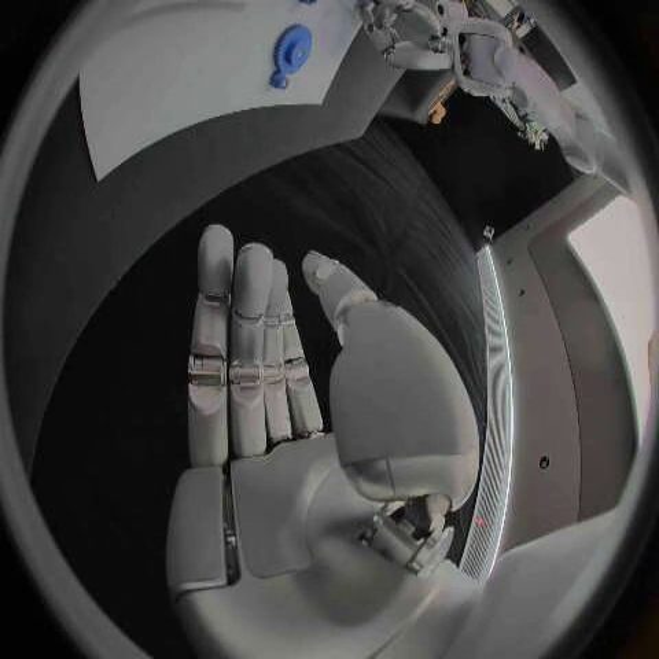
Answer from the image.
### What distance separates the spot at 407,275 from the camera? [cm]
102.7 cm

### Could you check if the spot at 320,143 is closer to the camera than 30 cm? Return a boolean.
False

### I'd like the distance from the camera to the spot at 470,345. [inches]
52.1 in

